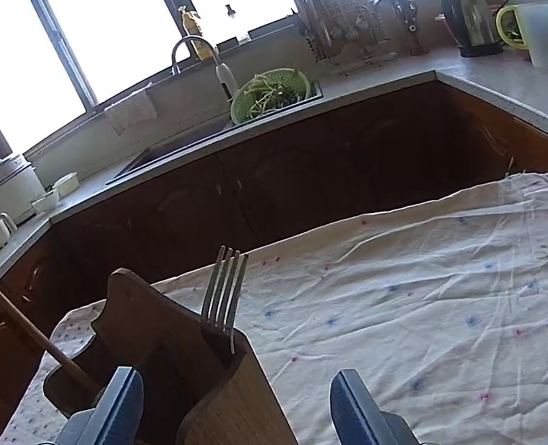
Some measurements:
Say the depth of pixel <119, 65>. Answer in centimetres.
about 185.9 cm

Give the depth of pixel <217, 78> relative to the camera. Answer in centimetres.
about 164.5 cm

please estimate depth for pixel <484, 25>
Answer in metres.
about 1.017 m

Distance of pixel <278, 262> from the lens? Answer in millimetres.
about 509 mm

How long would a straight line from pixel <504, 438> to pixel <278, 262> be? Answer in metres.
about 0.347 m

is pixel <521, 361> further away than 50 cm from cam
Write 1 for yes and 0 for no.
0

